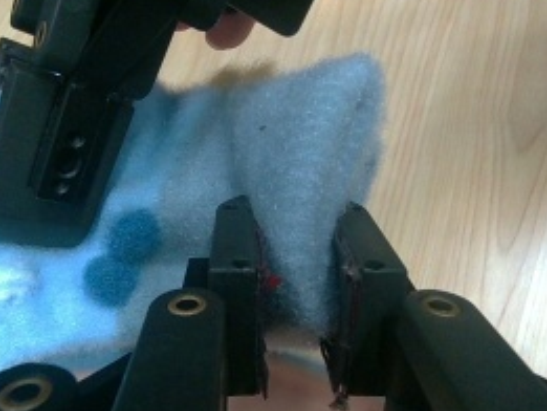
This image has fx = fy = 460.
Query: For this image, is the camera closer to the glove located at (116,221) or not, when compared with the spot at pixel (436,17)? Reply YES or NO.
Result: YES
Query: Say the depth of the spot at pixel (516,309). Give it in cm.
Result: 22.0 centimeters.
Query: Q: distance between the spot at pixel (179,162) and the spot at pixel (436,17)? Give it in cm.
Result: Around 25.6 centimeters, point to point.
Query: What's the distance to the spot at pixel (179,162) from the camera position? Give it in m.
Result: Estimated at 0.103 meters.
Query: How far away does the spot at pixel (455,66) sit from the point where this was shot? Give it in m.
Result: Roughly 0.281 meters.
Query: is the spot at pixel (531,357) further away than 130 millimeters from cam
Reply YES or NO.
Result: YES
